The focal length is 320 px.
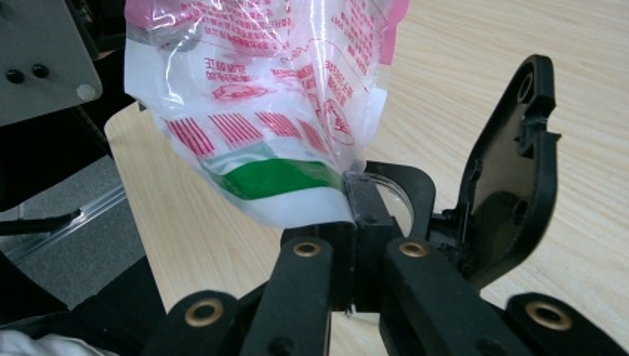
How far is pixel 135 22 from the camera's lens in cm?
12.9

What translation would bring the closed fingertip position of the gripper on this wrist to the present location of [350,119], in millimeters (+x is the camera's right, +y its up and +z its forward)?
(7, 32, 27)

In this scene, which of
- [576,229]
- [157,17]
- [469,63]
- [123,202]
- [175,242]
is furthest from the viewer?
[123,202]

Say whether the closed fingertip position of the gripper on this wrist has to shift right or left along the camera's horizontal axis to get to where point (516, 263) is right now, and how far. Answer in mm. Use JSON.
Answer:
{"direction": "right", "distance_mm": 42}

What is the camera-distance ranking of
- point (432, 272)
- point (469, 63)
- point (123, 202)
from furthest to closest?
point (123, 202) → point (469, 63) → point (432, 272)

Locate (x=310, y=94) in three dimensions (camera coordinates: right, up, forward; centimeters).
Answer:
(-0.1, 3.4, 13.1)

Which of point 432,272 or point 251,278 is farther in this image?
point 251,278

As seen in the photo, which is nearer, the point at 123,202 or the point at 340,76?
the point at 340,76

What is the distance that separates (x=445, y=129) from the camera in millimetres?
296

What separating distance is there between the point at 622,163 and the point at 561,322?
26.3cm

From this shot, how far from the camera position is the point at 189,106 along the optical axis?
0.126m

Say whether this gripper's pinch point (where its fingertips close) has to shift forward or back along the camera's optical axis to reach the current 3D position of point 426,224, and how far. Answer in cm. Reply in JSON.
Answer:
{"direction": "forward", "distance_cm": 4.7}

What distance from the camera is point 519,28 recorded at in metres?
0.354

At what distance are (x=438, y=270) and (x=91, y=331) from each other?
401mm

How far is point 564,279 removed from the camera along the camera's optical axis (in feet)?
0.664

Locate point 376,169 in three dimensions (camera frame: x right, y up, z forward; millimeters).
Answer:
(36, 4, 186)

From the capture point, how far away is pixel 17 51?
98mm

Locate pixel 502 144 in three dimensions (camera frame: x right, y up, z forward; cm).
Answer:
(5.6, 1.0, 9.5)

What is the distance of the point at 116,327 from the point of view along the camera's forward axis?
0.336 metres

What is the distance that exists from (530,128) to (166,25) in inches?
5.20

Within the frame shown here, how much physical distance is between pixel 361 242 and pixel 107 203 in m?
1.435

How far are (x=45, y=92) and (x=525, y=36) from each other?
41.7 centimetres

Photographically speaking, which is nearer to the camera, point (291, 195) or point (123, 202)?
point (291, 195)

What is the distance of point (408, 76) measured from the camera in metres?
0.351

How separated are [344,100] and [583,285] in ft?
0.636

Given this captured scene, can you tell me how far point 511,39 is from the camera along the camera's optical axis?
0.347 metres

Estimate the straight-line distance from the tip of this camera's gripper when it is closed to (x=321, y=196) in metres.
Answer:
0.027
